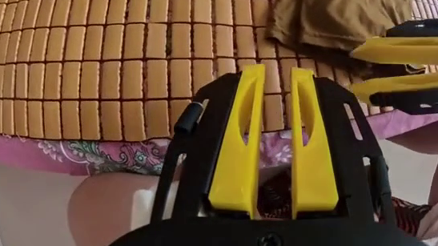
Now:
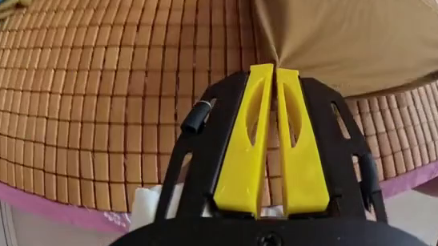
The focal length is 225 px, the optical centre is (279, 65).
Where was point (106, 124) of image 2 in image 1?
[46, 29]
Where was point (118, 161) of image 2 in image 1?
[55, 72]
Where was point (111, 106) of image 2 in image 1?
[55, 8]
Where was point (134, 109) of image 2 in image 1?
[80, 8]
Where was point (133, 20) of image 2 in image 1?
out of view
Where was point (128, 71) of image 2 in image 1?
out of view
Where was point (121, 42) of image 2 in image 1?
out of view
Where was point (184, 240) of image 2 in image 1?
on the gripper
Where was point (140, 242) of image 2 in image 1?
on the gripper
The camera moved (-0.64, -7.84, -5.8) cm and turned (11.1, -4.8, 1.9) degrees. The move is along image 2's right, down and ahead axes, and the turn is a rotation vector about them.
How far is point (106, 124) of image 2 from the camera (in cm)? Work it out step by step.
In image 1: (46, 29)
Lens distortion: too large to triangulate
Estimated depth ≈ 25.0 cm
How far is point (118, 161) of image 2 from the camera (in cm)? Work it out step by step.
In image 1: (55, 72)
Lens distortion: too large to triangulate
Estimated depth ≈ 23.7 cm
